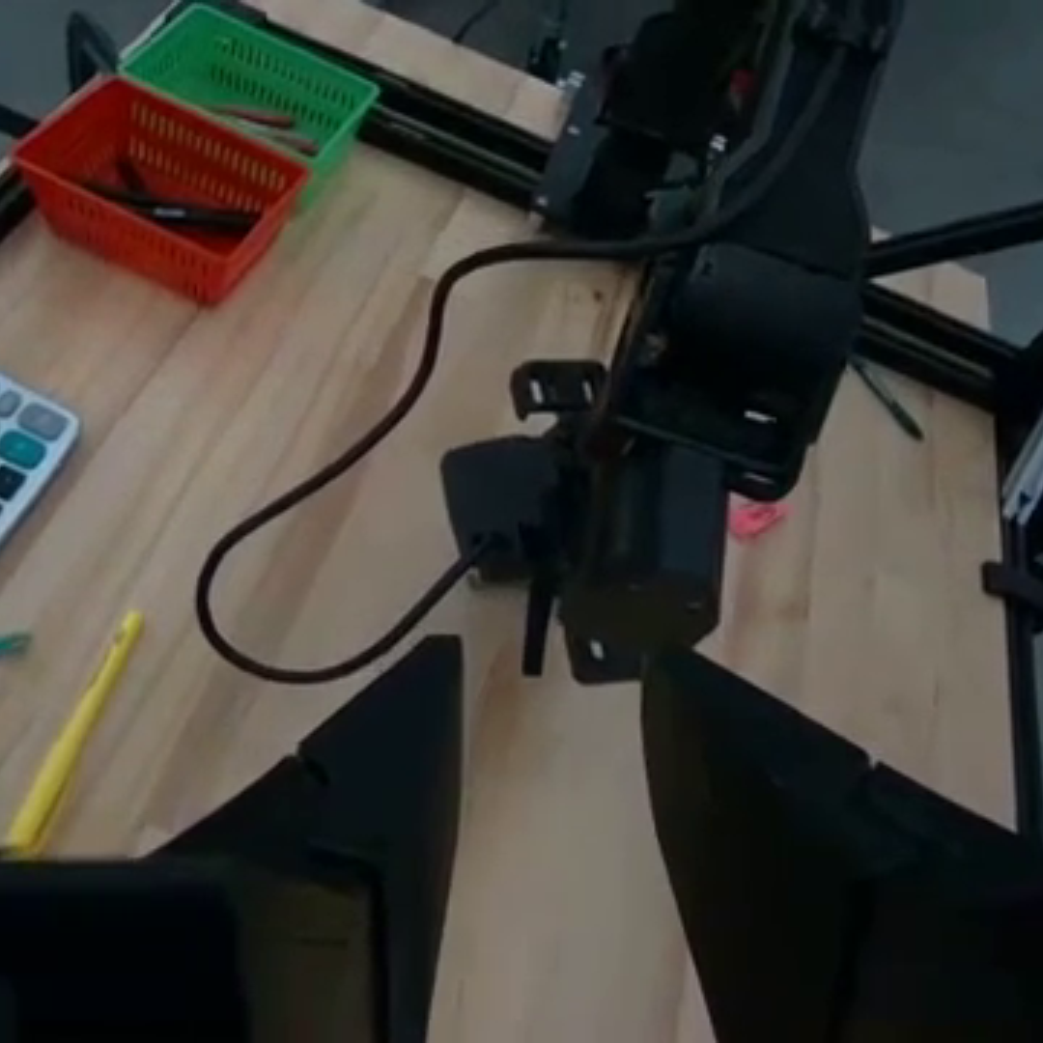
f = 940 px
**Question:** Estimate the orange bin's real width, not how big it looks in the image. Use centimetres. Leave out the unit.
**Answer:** 15.9

